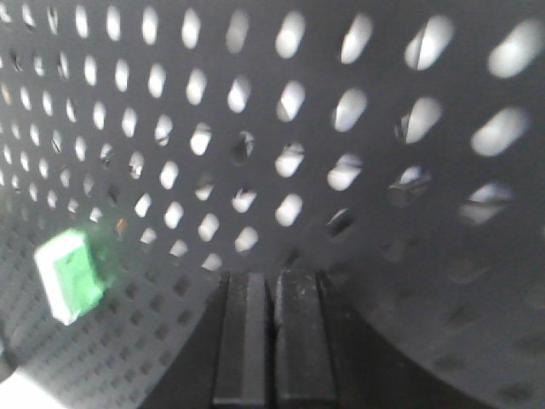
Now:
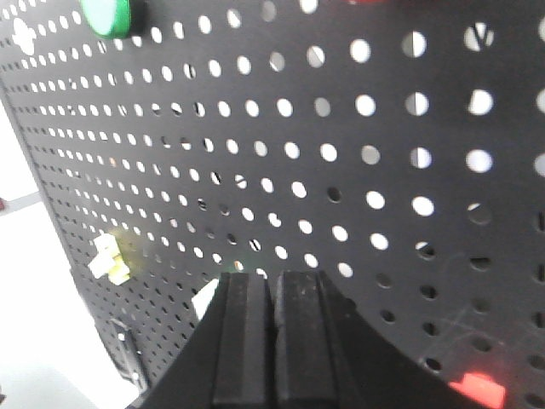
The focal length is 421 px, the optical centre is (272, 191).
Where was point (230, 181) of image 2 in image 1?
[86, 119]
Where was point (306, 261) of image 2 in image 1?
[166, 220]
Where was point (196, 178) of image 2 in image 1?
[49, 112]
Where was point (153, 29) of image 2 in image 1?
out of view
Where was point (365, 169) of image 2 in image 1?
[233, 117]
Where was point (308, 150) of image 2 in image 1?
[173, 88]
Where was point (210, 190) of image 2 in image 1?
[65, 128]
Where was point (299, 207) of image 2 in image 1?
[161, 156]
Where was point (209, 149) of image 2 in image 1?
[65, 77]
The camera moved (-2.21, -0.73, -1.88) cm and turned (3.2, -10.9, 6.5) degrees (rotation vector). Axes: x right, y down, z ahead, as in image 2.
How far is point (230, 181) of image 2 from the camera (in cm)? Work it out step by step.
Match in image 1: (86, 119)
Lens distortion: small
Corrected for the turn = (86, 119) rotated by (-3.2, 10.9, -6.5) degrees = (171, 162)
Parallax in x = 171 - 230 = -59 px
Pixels from centre = 171 - 272 = -101 px
Depth = (focal length * move right - pixels from centre * move ahead) / parallax = (421 * (-2.21) - (-101) * (-1.88)) / (-59) = (-930.41 - 189.88) / (-59) = -1120.29 / (-59) = 19.0 cm
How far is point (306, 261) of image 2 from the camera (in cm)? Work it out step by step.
Match in image 1: (166, 220)
Lens distortion: small
Corrected for the turn = (166, 220) rotated by (-3.2, 10.9, -6.5) degrees = (253, 250)
Parallax in x = 253 - 306 = -53 px
Pixels from centre = 253 - 272 = -19 px
Depth = (focal length * move right - pixels from centre * move ahead) / parallax = (421 * (-2.21) - (-19) * (-1.88)) / (-53) = (-930.41 - 35.72) / (-53) = -966.13 / (-53) = 18.2 cm
